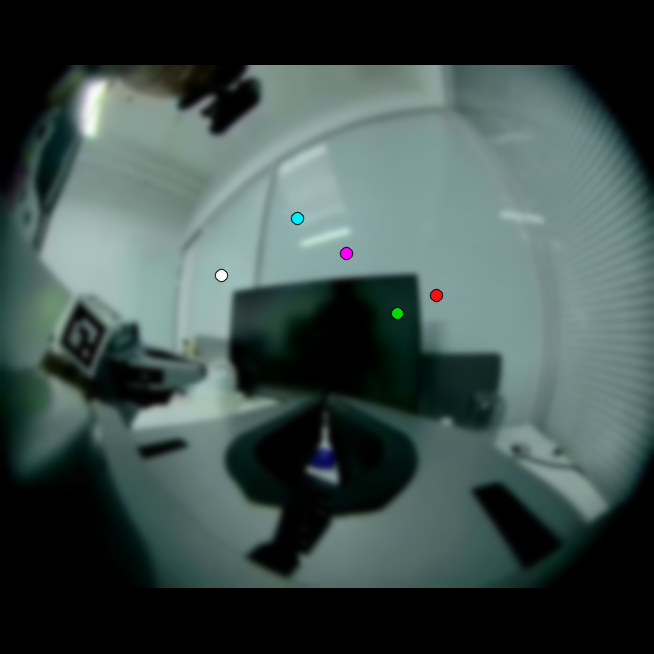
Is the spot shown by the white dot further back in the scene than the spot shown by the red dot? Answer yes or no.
Yes
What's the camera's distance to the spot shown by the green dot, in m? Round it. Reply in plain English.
I'd estimate 0.36 m.
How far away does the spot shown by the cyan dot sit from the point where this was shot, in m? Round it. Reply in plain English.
Roughly 0.72 m from the viewpoint.
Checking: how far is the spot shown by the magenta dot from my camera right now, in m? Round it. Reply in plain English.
0.58 m from the camera.
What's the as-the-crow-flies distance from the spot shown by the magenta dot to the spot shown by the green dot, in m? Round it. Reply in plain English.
0.34 m
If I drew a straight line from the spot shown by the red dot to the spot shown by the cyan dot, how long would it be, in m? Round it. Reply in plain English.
Estimated: 0.74 m.
